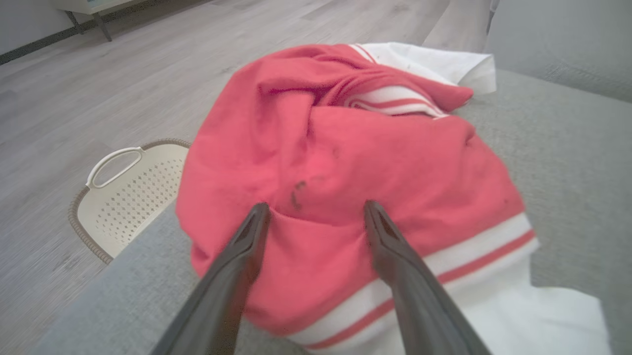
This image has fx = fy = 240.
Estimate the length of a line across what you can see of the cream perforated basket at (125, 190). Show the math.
True span ≈ 23.4 cm
Opposite edges: (79, 236), (178, 140)
Apparent span = √((178 − 79)² + (236 − 140)²) = 138 px
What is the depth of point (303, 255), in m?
0.087
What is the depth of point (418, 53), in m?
0.195
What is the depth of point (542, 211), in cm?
11.9
